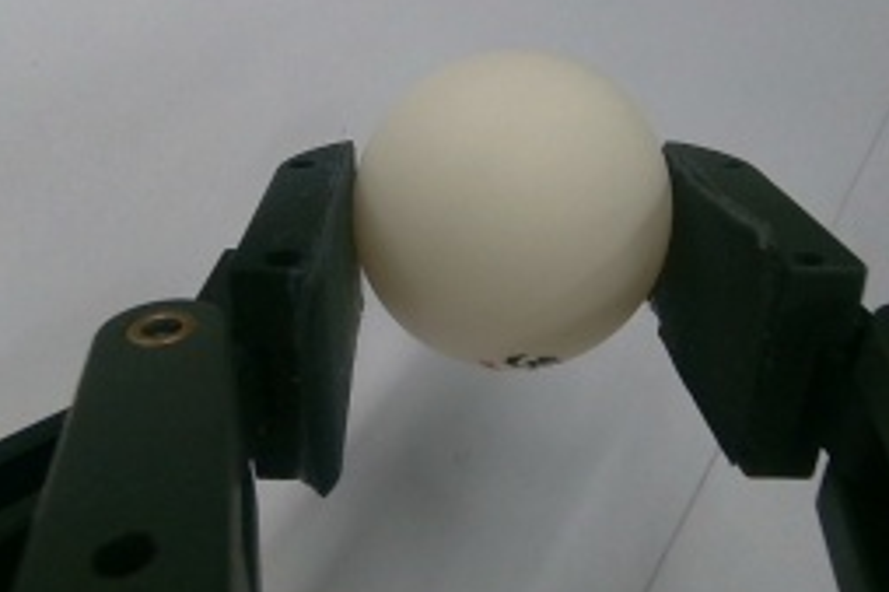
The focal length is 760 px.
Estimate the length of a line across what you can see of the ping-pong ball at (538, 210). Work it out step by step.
Physical span ≈ 3.8 cm
Edge pixels: (355, 210), (670, 210)
Apparent span = 670 − 355 = 315 px
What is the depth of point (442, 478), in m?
0.14
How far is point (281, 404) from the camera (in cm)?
8.0
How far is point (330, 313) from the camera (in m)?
0.08
